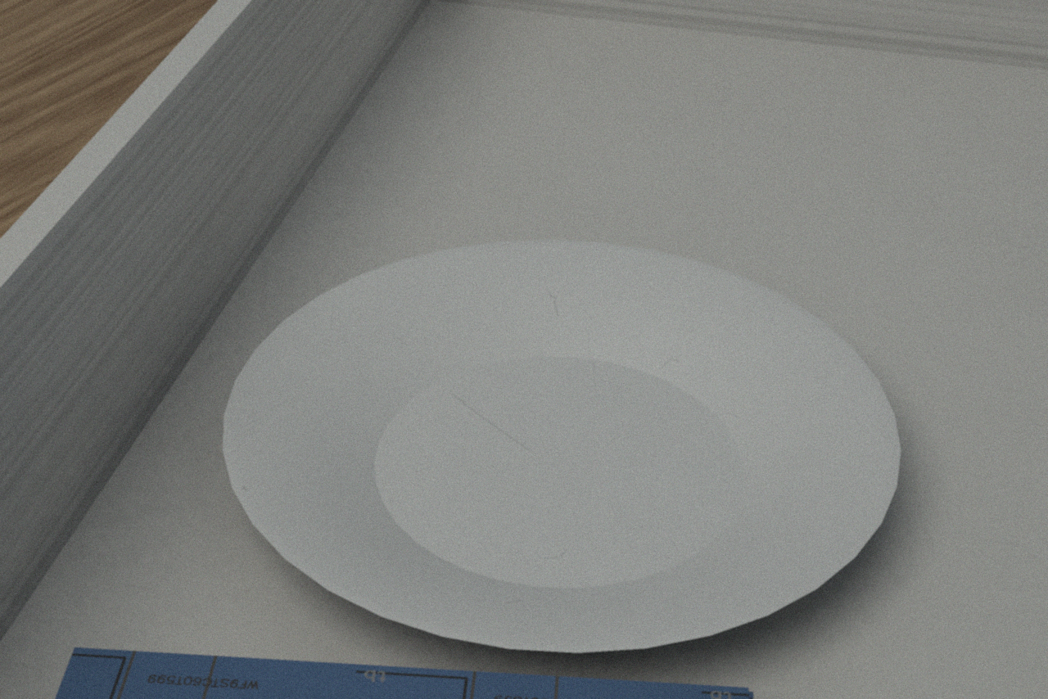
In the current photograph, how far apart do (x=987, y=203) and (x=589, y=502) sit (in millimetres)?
188

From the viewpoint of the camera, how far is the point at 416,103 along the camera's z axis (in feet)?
1.86

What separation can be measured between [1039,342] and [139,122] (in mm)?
234

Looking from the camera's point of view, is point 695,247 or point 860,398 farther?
point 695,247

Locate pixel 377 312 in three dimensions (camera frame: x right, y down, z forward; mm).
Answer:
(-36, -9, 443)

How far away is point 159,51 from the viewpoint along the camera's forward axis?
1.972ft

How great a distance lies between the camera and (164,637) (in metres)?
0.37

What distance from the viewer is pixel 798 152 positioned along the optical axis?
0.55m

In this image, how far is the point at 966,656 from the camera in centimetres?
36.8

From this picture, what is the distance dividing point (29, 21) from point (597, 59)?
19.8cm

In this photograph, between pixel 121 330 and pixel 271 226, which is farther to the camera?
pixel 271 226

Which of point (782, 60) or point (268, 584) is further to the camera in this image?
point (782, 60)

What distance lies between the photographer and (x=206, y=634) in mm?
369

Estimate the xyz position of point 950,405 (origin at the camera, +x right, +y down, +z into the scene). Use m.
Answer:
(0.105, 0.014, 0.439)

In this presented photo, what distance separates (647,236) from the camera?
0.50m

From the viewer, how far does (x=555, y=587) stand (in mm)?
377

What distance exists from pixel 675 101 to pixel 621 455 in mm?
191
